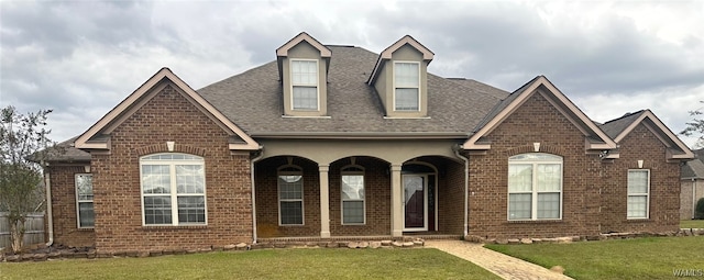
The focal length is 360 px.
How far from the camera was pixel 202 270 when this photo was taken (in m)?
6.75

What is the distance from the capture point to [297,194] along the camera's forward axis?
11562 mm

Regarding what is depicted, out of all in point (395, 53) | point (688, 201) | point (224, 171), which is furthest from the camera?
point (688, 201)

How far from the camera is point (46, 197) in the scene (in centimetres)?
1065

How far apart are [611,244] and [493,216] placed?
2855 millimetres

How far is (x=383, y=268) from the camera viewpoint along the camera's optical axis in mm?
6754

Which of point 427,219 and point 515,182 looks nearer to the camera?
point 515,182

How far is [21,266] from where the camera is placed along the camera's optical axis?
7.63 meters

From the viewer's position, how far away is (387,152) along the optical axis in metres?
10.3

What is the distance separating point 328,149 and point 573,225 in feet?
23.9

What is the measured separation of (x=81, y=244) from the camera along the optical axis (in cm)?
1080

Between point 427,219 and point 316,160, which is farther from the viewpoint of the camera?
point 427,219

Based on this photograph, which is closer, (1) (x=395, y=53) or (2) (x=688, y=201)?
(1) (x=395, y=53)

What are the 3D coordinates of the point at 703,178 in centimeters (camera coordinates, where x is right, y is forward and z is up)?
(2323, 2383, -255)

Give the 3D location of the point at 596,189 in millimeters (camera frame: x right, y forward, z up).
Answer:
(6981, 10281, -1412)

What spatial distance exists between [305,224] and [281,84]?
15.7ft

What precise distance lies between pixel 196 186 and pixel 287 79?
395cm

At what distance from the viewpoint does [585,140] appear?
10219mm

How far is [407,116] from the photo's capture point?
1099 cm

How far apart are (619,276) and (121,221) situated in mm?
10680

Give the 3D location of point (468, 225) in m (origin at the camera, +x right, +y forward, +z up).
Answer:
(3.25, 10.10, -2.40)

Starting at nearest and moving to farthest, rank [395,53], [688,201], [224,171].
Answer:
[224,171], [395,53], [688,201]

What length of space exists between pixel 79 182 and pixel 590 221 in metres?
15.0
